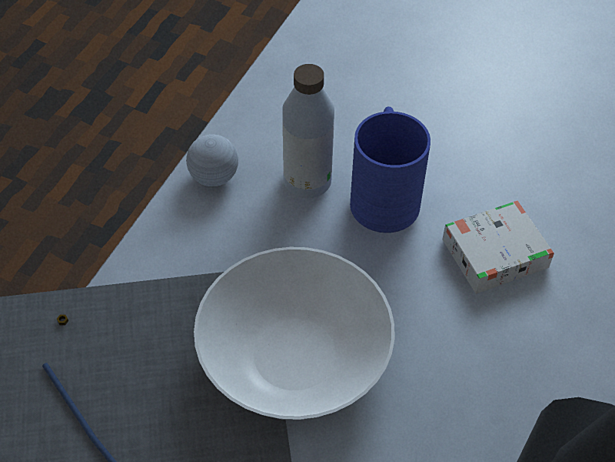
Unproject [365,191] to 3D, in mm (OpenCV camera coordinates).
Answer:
(60, -41, 1013)

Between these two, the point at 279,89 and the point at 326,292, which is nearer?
the point at 326,292

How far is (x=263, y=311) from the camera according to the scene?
0.979 metres

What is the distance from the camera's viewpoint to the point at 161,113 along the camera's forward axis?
2450mm

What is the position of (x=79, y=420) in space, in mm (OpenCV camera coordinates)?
(-211, 175, 910)

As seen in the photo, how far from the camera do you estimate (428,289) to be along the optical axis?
1009 millimetres

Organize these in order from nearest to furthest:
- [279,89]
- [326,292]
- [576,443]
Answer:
[576,443], [326,292], [279,89]

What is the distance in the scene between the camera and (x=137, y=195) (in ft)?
7.515

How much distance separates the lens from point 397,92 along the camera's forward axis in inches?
46.48

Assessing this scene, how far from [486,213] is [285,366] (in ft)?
0.890

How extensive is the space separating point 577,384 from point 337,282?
9.87 inches

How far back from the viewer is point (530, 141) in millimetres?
1135

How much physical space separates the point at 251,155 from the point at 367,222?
0.163 metres

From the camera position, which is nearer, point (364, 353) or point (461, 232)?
point (364, 353)

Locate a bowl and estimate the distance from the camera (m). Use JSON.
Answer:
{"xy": [294, 333], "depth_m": 0.970}

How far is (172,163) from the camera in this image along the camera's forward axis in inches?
92.53

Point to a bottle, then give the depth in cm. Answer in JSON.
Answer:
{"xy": [307, 134], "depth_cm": 99.9}

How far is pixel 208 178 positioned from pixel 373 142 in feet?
0.593

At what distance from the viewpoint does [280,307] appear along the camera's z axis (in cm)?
98.4
